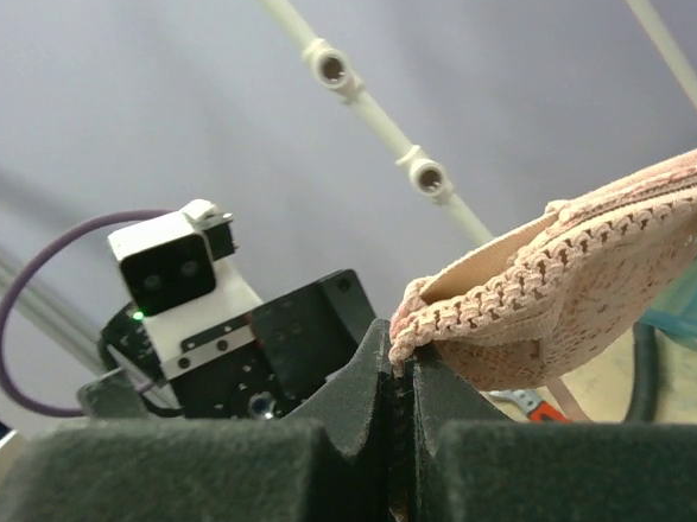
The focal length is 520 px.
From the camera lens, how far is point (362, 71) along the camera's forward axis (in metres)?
0.731

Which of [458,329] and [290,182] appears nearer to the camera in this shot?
[458,329]

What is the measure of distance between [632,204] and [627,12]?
0.780 meters

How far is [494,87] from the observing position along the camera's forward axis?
0.737m

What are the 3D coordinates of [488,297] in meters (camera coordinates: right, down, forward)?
(0.028, 0.007, 0.101)

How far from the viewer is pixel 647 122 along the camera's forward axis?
29.33 inches

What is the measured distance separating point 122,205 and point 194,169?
11.5 centimetres

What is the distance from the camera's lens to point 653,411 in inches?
17.97

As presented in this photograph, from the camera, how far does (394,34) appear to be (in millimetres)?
720

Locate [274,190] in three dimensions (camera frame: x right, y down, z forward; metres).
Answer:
(-0.105, -0.102, 0.768)

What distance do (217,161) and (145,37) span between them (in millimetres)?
181

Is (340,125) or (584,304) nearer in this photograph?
(584,304)

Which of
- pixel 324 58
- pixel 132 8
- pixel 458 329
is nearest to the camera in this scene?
pixel 458 329

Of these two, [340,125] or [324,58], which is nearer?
[324,58]

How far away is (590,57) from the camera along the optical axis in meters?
0.725

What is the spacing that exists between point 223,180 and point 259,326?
1.746 ft

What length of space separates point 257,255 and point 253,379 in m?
0.527

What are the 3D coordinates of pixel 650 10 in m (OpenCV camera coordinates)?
(0.408, -0.341, 0.663)

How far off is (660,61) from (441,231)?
0.412m

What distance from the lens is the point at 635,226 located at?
0.321 ft

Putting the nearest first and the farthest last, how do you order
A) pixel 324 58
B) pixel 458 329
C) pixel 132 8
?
pixel 458 329 < pixel 324 58 < pixel 132 8

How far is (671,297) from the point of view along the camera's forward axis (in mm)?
566

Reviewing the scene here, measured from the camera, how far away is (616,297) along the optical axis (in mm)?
113
